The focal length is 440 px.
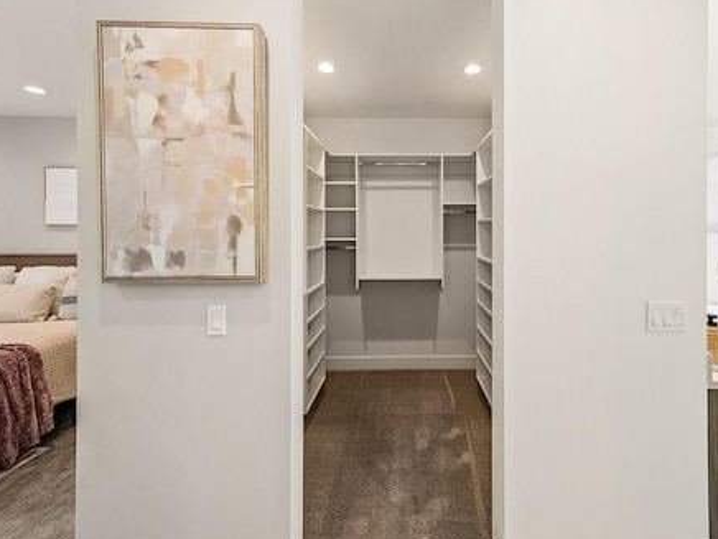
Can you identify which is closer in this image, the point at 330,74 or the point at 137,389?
the point at 137,389

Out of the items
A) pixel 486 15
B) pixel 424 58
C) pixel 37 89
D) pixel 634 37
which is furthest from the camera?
pixel 37 89

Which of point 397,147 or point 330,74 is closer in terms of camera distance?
point 330,74

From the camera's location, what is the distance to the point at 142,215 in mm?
1648

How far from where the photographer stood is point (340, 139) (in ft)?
14.7

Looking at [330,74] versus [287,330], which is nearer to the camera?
[287,330]

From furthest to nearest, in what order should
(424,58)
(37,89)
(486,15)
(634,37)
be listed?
(37,89) → (424,58) → (486,15) → (634,37)

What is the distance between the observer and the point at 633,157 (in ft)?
4.86

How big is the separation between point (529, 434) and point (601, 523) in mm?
420

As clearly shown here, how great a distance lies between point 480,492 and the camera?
2.34 metres

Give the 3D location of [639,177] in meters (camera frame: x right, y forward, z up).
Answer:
(1.03, 1.48, 0.34)

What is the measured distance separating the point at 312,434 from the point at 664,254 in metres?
2.56

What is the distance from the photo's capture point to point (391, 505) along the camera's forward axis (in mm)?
2296

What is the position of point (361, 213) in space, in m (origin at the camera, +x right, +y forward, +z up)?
(0.05, 4.50, 0.57)

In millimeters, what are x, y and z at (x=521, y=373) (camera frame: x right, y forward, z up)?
(604, 1552, -383)

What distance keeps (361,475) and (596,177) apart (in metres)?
2.08

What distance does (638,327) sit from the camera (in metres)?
1.49

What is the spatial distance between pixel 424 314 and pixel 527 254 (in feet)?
10.0

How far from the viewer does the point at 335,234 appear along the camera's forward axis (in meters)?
4.62

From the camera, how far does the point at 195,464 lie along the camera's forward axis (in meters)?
1.69

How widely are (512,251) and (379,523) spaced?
1.52 m

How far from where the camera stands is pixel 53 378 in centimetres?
342

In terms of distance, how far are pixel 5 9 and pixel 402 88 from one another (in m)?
2.50
